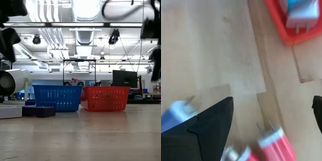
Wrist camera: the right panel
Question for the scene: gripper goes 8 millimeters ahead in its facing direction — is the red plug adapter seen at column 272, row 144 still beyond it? Yes.
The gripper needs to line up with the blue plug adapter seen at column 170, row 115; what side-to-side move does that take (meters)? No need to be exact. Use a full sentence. The lateral shift required before the jaws line up with the blue plug adapter seen at column 170, row 115 is 0.11 meters left.
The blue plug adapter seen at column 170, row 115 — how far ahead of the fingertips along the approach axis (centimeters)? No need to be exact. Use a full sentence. The approach-axis offset between the TCP and the blue plug adapter seen at column 170, row 115 is 4 centimeters.
